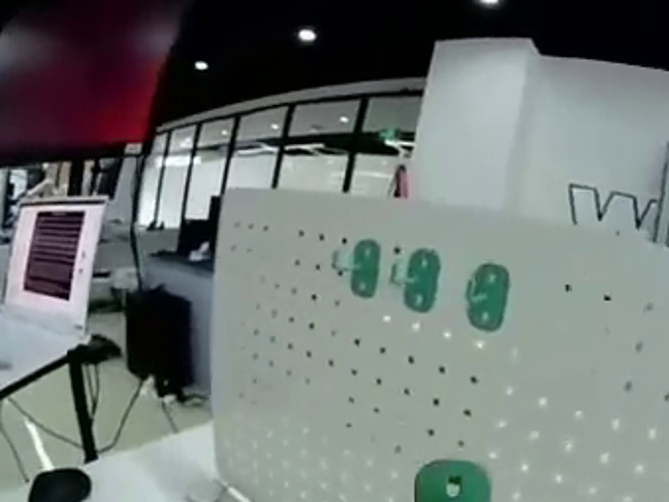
Comparing point (160, 295) and point (160, 234), the more distant object is point (160, 234).
Given point (472, 133) and point (342, 107), the farther one from the lens is point (342, 107).
Comparing point (322, 495) and point (458, 259), the more distant object is point (322, 495).
From the viewpoint of this photo, point (344, 271) is 0.3 m away.
